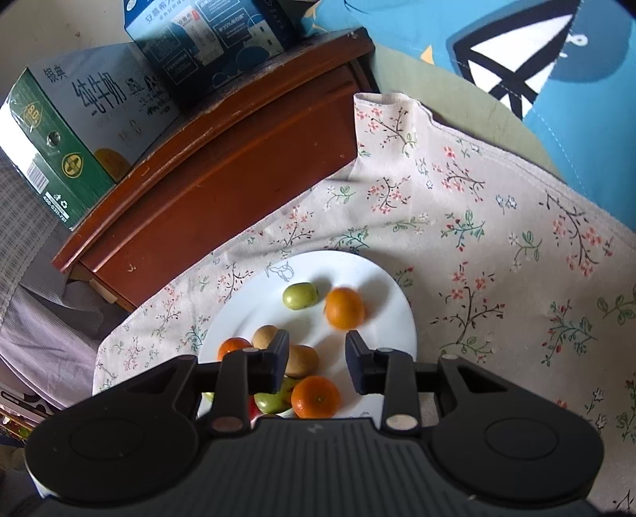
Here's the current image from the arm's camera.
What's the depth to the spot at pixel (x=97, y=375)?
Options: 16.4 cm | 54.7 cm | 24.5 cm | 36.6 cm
36.6 cm
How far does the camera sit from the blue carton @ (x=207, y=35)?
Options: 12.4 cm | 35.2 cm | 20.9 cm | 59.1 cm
35.2 cm
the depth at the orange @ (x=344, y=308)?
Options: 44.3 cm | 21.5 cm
21.5 cm
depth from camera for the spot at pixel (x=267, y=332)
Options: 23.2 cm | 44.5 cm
23.2 cm
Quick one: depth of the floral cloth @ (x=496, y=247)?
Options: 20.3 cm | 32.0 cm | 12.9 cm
20.3 cm
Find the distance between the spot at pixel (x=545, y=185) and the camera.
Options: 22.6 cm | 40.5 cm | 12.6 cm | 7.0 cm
12.6 cm
